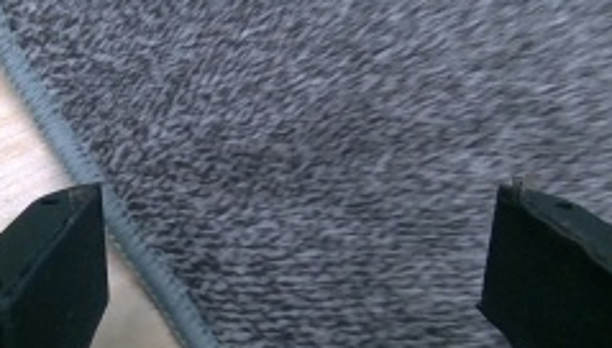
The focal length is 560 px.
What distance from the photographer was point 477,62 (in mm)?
151

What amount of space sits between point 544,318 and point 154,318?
0.071 m

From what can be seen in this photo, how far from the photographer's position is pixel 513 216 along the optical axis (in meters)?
0.093

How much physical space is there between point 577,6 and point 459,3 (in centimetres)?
3.6

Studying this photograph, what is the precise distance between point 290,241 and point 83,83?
0.205ft

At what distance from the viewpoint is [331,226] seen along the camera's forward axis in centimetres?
12.7

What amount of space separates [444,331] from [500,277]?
0.053 feet

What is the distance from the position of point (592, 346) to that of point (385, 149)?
2.70 inches

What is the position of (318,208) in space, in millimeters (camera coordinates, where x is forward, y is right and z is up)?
(128, 3, -8)

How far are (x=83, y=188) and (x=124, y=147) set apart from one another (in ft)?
0.122

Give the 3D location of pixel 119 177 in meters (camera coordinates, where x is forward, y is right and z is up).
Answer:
(0.122, -0.042, -0.001)

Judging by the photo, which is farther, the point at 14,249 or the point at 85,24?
the point at 85,24

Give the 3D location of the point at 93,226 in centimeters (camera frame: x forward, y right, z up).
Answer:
(8.6, -3.4, -0.8)

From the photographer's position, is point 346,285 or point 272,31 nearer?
point 346,285

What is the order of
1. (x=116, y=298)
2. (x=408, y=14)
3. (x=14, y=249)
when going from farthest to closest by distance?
(x=408, y=14)
(x=116, y=298)
(x=14, y=249)

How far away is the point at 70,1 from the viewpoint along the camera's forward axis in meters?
0.138

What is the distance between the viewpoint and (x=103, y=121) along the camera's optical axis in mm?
127

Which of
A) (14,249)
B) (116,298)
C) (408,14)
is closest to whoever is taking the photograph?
(14,249)

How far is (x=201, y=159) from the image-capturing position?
0.417ft

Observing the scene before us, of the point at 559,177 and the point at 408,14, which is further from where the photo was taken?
the point at 408,14

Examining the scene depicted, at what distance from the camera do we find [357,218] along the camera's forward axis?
0.129 meters

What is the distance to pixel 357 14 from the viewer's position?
15.0 centimetres

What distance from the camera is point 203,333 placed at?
0.112 m
